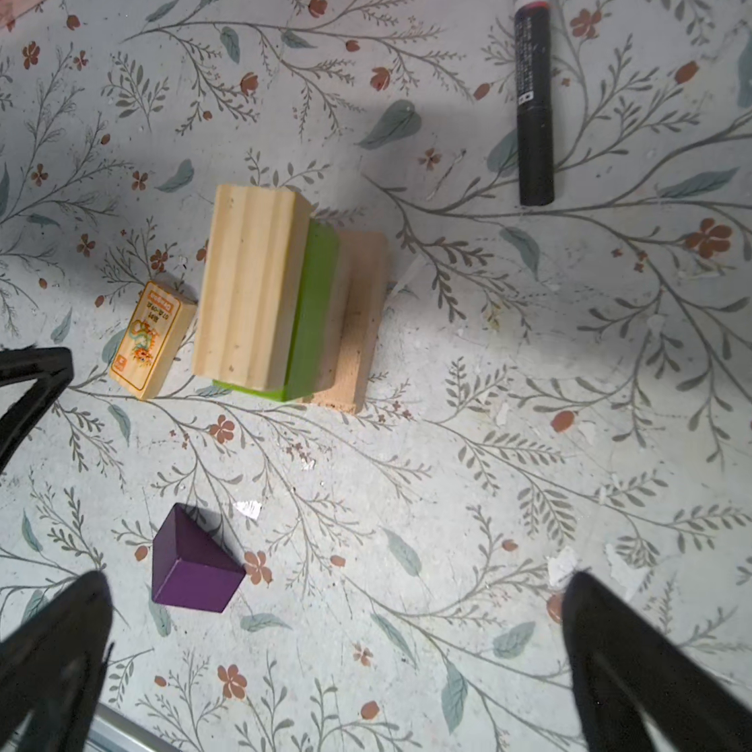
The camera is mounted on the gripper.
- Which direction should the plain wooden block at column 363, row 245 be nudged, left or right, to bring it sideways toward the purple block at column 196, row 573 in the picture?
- Left
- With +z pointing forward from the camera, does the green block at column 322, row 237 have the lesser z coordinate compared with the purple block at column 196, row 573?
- Yes
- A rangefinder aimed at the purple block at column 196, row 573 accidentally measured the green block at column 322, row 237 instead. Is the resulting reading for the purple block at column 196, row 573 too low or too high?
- Too low
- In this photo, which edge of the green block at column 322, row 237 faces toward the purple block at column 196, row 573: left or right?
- Left
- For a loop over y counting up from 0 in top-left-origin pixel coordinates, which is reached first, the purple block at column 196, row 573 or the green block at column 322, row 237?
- The green block
